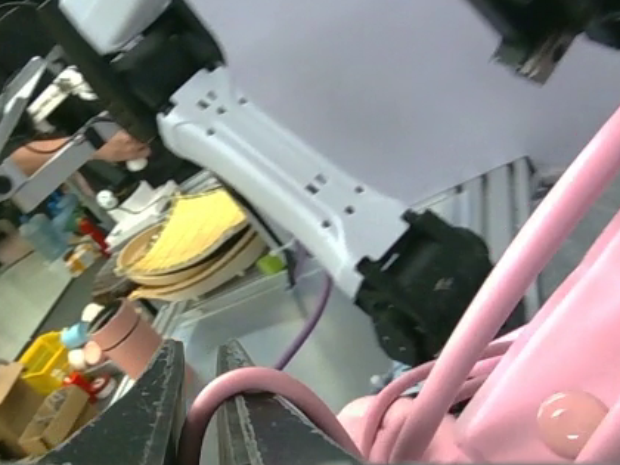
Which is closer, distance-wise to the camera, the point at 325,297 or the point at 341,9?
the point at 341,9

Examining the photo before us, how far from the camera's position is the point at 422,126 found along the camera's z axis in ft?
2.441

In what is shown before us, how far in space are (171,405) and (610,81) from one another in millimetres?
673

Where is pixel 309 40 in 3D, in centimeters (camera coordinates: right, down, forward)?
(-0.4, -20.3, 70.2)

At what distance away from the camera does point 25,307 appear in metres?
4.581

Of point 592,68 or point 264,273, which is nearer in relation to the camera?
point 592,68

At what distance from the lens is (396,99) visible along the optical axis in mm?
732

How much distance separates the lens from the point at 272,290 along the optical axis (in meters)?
0.841

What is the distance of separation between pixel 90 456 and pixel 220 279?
0.834 m

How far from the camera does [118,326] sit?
0.717 m

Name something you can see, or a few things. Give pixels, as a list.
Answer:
- pink cable (253, 380)

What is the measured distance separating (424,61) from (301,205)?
32.4 cm

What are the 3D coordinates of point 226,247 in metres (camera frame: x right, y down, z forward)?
(-0.117, 0.021, 0.874)

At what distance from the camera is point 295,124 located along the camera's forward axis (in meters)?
0.766

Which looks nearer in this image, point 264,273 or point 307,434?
point 307,434

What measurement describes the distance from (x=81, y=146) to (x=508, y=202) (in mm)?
479

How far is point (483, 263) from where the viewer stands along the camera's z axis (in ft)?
1.420

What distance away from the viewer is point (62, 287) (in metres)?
4.462
